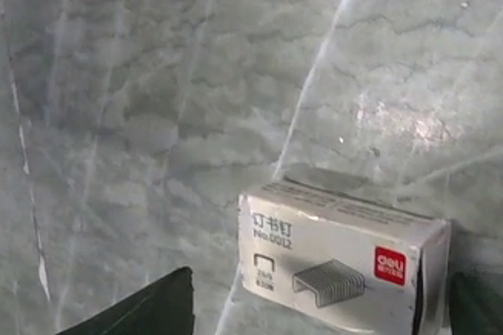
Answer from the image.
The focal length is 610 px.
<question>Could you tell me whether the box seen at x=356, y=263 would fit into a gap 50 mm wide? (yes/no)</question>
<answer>Yes</answer>
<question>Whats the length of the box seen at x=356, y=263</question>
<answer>I'd put the box seen at x=356, y=263 at 58 mm.</answer>
